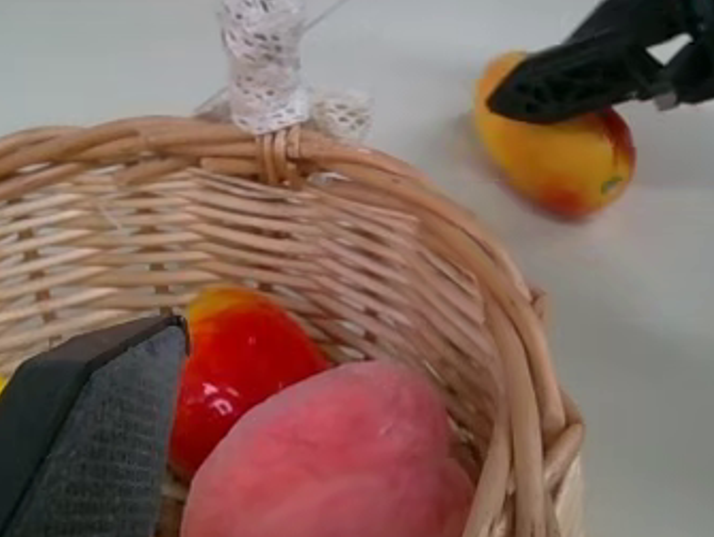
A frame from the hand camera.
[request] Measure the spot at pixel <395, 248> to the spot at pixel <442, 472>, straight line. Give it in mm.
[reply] Around 60 millimetres.
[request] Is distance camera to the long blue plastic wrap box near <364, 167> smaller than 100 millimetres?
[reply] The camera can't see the long blue plastic wrap box from here.
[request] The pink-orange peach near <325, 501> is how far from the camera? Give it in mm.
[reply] Around 174 millimetres.
